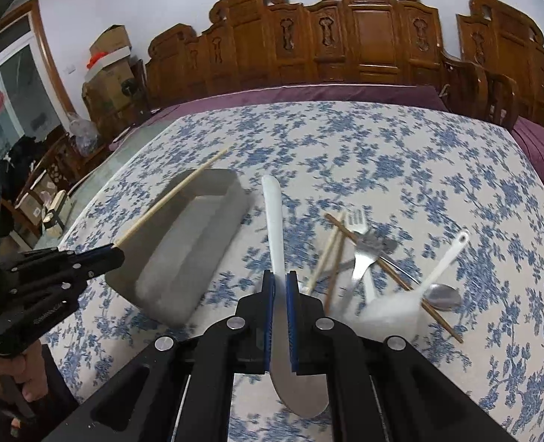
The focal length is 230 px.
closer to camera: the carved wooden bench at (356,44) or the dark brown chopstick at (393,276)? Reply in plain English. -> The dark brown chopstick is closer.
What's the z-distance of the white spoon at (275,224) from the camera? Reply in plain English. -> Approximately 129 millimetres.
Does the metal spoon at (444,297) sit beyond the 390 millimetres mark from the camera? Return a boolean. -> false
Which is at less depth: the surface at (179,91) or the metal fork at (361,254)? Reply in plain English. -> the metal fork at (361,254)
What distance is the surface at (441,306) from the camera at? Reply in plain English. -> 161 millimetres from the camera.
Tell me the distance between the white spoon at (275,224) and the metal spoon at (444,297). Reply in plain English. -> Straight line: 176 millimetres.
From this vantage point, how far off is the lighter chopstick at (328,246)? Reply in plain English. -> Roughly 245 millimetres from the viewpoint.
